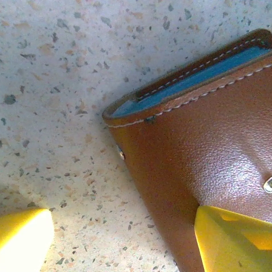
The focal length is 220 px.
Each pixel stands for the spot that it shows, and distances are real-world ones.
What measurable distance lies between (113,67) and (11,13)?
3.6 cm

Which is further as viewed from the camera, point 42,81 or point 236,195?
point 236,195

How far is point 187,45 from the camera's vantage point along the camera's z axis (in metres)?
0.090

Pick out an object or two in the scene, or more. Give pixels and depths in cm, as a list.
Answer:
- blue card [203, 73]: 8.5 cm

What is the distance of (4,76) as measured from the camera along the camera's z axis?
0.068m

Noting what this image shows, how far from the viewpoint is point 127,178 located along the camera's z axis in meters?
0.098

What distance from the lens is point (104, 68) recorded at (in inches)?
3.14

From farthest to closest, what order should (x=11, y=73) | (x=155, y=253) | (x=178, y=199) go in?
(x=155, y=253) > (x=178, y=199) > (x=11, y=73)

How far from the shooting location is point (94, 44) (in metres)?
0.076

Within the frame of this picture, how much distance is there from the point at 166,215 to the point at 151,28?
0.074 meters

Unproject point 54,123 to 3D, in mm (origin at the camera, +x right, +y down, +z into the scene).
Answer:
(-30, -4, 78)

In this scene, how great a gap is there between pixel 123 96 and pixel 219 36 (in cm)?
4.9

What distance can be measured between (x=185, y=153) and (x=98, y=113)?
3.5cm

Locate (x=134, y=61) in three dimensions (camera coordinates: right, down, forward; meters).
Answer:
(-0.001, -0.028, 0.083)

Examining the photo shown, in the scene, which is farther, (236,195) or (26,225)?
(236,195)

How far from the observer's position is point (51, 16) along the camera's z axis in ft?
0.223

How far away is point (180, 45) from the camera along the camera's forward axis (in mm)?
89

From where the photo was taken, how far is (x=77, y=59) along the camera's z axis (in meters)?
0.075
